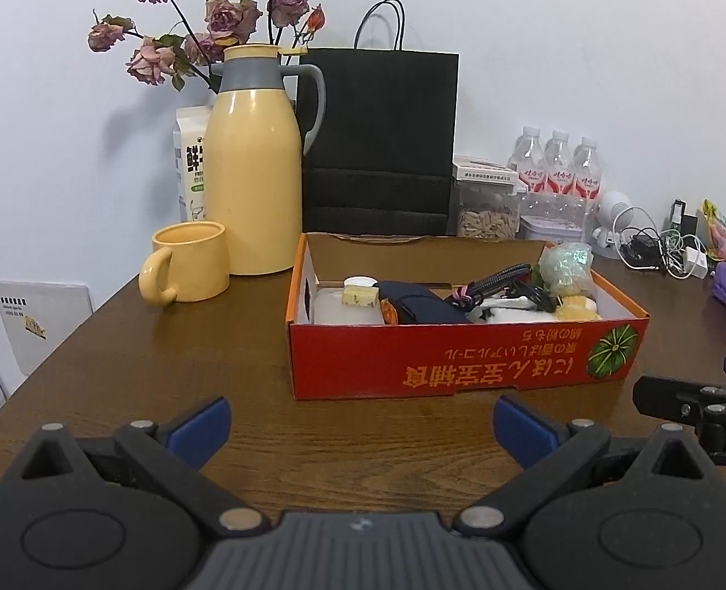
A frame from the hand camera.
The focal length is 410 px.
the depth at the red box at pixel [468, 354]? Reply in plain English.
Answer:
Roughly 31.2 cm from the viewpoint.
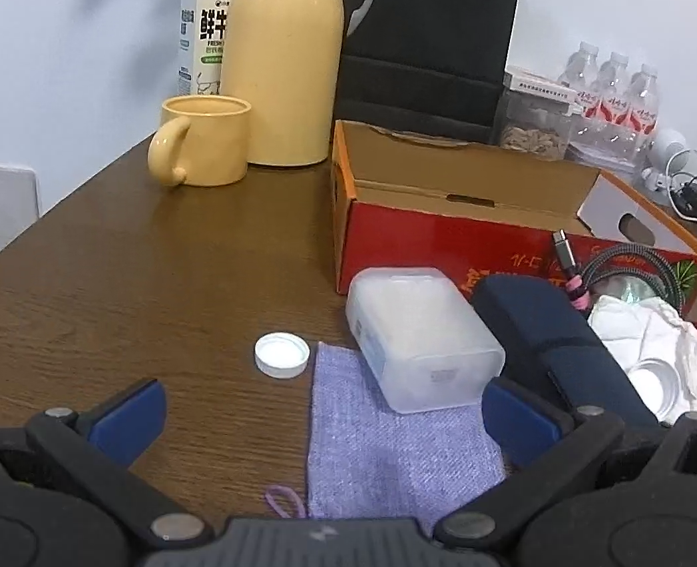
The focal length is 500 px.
the depth at the translucent plastic box at pixel [421, 340]? Reply in plain English.
Answer:
Roughly 24.9 cm from the viewpoint.
